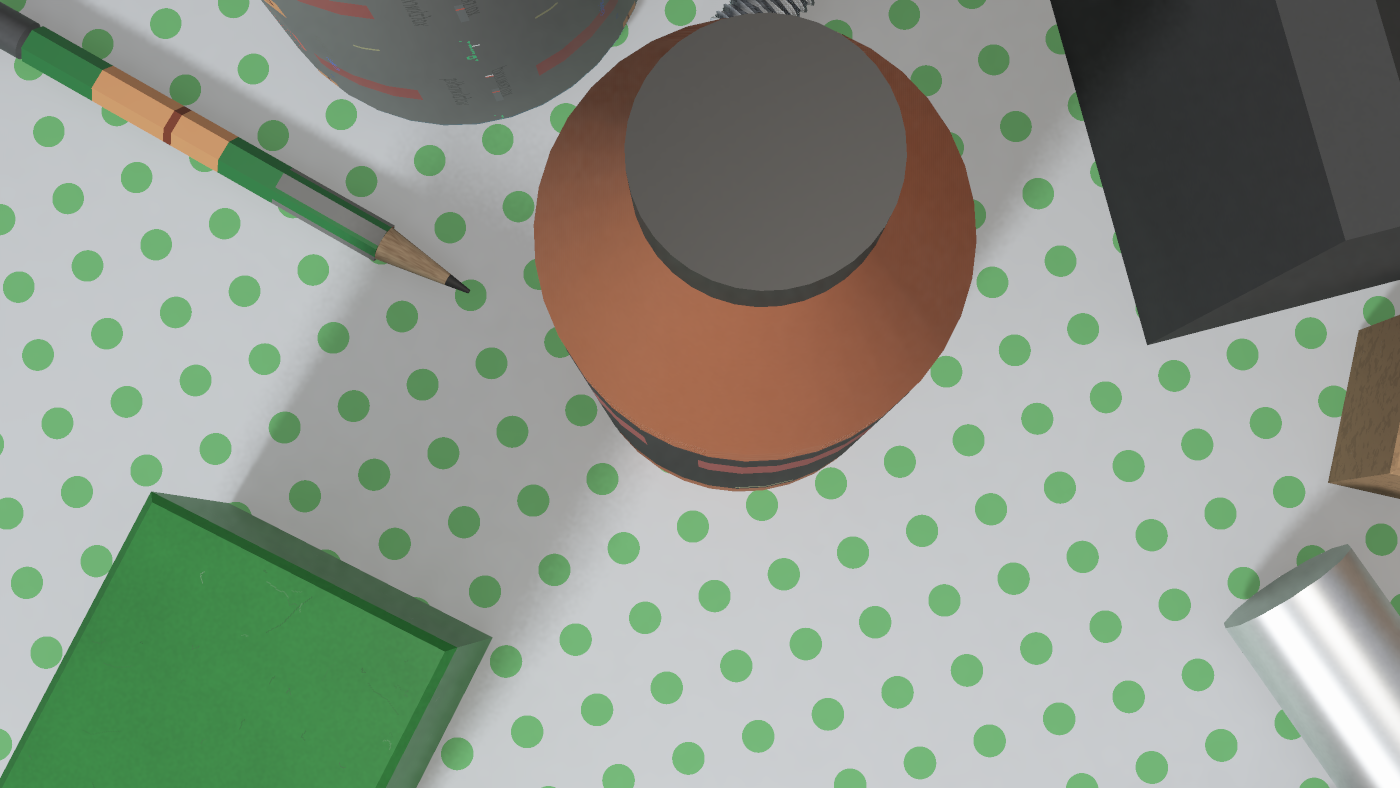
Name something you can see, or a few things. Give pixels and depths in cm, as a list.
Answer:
- pencil [214,146]: 37.9 cm

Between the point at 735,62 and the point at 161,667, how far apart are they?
0.16m

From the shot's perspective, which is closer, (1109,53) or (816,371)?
(816,371)

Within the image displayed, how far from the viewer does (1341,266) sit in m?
0.31

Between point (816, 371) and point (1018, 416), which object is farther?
point (1018, 416)

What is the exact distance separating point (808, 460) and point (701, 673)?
91 mm

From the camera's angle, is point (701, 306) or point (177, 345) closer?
point (701, 306)

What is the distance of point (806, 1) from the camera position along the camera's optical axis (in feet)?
1.24

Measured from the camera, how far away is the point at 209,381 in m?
0.38

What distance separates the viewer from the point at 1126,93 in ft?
1.15

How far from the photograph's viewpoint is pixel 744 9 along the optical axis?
375 mm

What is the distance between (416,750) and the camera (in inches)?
13.42

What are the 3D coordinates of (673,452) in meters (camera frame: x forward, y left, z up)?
(0.295, 0.004, -0.009)

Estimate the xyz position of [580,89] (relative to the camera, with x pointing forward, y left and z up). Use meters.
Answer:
(0.388, 0.023, 0.058)

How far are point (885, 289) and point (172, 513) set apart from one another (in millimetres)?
139

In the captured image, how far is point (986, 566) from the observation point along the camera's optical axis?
1.244ft

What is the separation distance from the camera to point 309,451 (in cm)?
38.2

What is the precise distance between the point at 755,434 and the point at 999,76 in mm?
153
